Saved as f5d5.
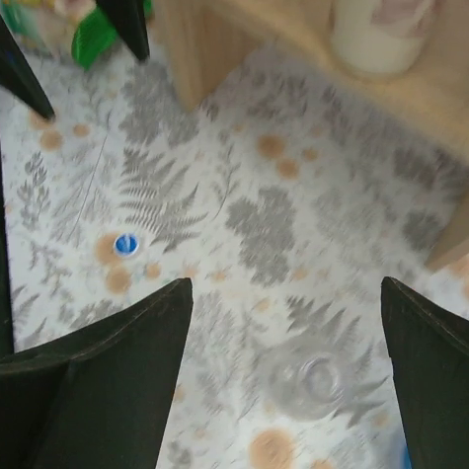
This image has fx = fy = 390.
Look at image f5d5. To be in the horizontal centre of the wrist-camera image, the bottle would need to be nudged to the left.
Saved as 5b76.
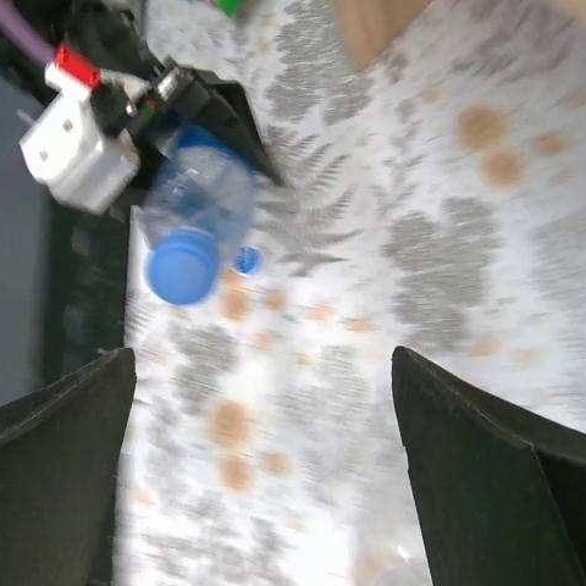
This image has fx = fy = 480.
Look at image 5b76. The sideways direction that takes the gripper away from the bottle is right.
